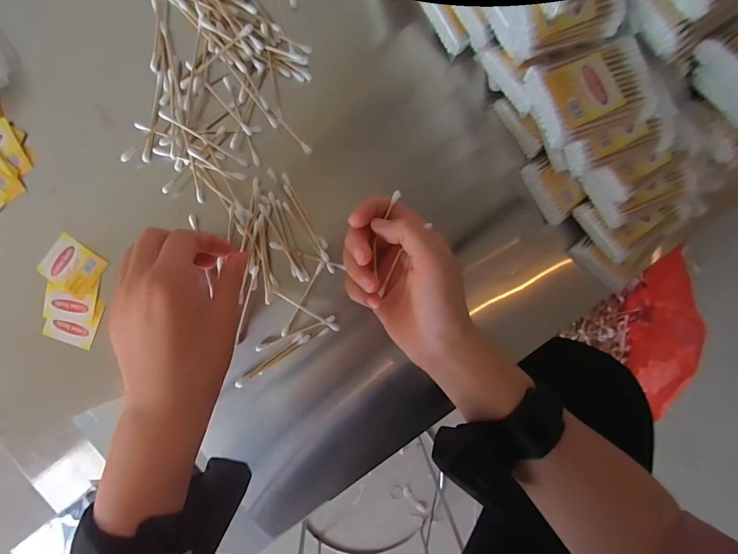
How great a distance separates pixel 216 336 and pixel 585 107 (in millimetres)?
283

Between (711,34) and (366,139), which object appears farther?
(366,139)

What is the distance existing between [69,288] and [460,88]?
0.381 m

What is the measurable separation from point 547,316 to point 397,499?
683mm

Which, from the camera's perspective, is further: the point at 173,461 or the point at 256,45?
the point at 256,45

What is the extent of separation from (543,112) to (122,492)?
34.7cm

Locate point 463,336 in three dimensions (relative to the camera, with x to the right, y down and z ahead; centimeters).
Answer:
(6.3, 4.0, 22.8)

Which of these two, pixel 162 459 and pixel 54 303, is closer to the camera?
pixel 162 459

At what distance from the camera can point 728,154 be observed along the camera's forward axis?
0.275 m

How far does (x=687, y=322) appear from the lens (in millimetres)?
553

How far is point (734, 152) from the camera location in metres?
0.274

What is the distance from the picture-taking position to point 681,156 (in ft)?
0.857

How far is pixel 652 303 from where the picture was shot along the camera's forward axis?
0.574 meters

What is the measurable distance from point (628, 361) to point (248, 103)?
767mm

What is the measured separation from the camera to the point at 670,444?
62.3 centimetres

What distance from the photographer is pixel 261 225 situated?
0.930 ft

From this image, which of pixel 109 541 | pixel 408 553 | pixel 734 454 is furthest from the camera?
pixel 408 553

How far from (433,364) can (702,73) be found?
0.290 m

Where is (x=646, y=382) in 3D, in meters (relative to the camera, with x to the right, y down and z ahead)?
(0.517, 0.197, 0.638)

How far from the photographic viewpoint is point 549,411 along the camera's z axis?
23.5 cm

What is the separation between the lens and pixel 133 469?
7.65 inches

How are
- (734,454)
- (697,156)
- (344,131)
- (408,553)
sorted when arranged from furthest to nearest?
1. (408,553)
2. (734,454)
3. (344,131)
4. (697,156)

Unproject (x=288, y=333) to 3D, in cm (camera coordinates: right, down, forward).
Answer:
(-7.0, 4.9, 29.7)
